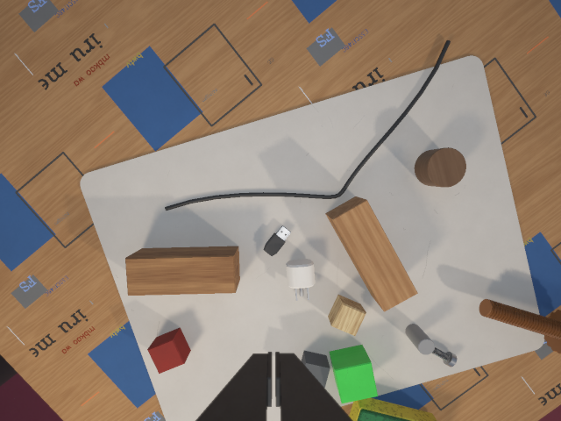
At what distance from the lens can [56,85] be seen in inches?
14.63

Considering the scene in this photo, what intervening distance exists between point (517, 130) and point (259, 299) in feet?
1.122

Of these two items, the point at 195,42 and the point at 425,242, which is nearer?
the point at 195,42

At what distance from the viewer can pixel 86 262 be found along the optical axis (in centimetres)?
39.3

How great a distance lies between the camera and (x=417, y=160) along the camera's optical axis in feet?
1.245

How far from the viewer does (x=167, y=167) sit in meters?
0.381

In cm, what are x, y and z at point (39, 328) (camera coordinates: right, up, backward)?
(-27.7, -13.5, -40.1)

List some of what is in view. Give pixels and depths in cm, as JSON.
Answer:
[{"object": "cube", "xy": [346, 315], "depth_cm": 37.2}, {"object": "plug", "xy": [276, 241], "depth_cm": 38.2}, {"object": "block", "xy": [372, 253], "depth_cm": 34.3}]

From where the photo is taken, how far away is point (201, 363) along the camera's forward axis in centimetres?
40.6

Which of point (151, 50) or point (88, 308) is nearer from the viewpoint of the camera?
point (151, 50)

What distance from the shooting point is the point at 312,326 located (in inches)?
15.86

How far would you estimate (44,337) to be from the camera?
1.318 feet

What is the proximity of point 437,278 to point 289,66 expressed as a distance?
288 millimetres

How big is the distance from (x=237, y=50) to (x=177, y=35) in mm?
64

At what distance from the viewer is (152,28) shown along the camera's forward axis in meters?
0.367

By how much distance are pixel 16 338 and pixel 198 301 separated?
8.48 inches

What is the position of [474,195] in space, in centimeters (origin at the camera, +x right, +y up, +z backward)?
(21.6, 1.7, -38.9)
